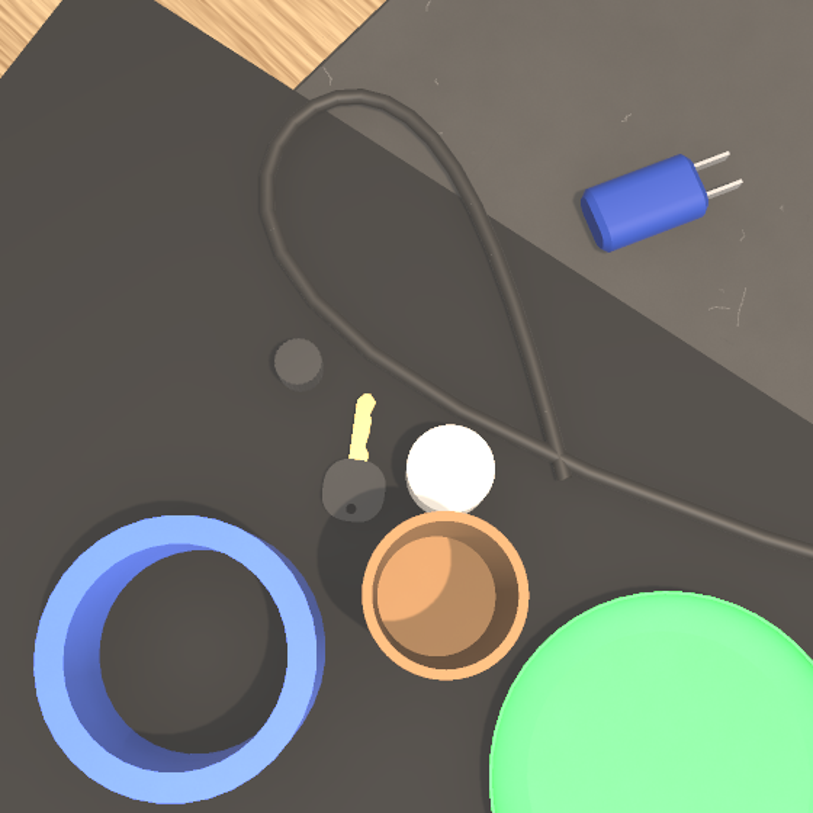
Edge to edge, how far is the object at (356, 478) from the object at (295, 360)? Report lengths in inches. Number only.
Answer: 0.7
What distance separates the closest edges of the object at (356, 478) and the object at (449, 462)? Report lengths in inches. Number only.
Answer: 0.3
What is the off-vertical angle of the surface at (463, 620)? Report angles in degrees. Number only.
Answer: 90
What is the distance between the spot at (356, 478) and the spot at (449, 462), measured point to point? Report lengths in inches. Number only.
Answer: 1.6
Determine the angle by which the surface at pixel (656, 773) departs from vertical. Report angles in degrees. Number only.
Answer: 90
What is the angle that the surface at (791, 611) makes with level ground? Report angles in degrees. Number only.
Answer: 0
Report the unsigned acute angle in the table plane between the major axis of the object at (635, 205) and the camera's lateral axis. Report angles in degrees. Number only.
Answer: 21
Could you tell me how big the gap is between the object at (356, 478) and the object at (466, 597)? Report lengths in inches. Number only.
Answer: 0.5
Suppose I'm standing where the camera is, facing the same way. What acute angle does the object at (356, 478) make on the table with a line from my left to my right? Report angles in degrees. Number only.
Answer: 82
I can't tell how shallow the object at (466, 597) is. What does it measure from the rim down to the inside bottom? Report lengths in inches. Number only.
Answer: 3.1
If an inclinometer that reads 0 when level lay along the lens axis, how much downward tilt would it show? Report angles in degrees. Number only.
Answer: 80
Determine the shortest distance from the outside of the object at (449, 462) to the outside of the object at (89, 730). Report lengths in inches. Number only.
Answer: 2.0
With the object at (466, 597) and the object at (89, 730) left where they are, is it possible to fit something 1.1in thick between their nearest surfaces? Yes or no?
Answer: No.
